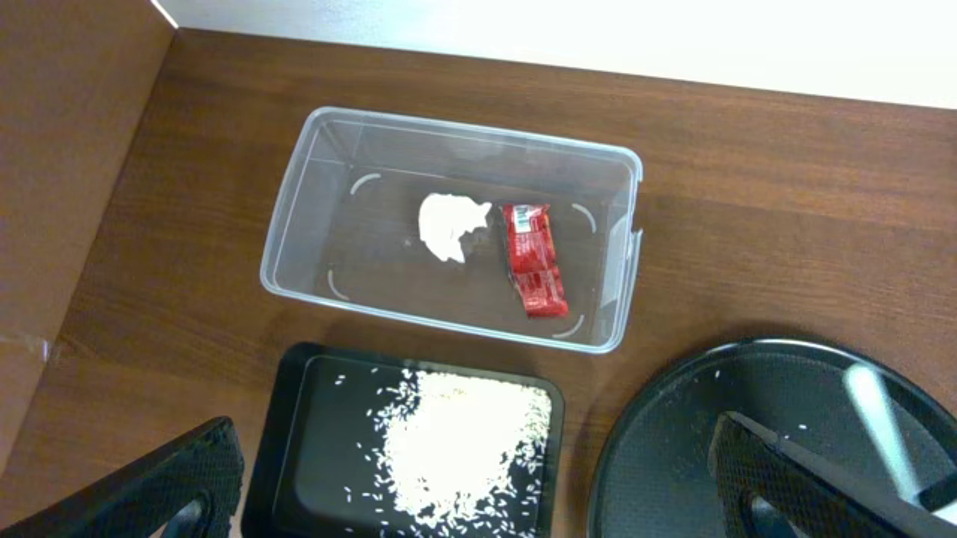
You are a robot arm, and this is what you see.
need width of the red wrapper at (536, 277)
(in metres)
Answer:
0.048 m
